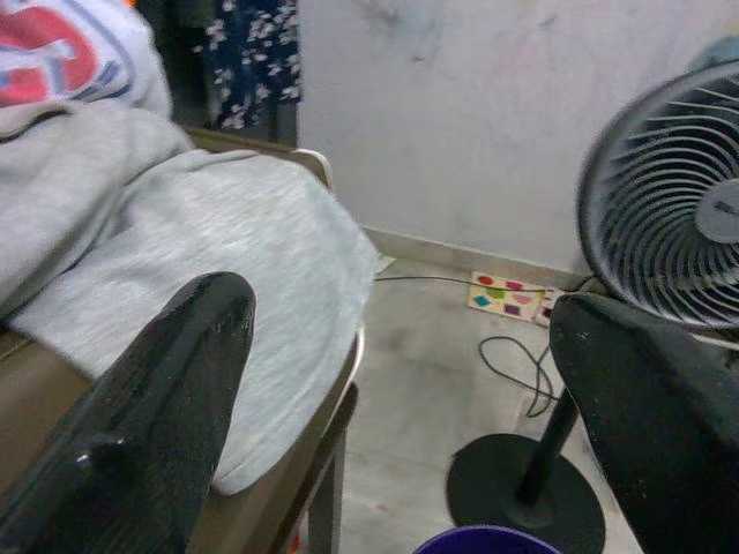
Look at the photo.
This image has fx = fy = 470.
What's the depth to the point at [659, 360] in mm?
~69 mm
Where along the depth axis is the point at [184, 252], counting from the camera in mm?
~224 mm
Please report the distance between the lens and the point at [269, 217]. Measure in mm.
~266 mm
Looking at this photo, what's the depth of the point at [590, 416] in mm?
~88 mm
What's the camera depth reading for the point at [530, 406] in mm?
~1090 mm
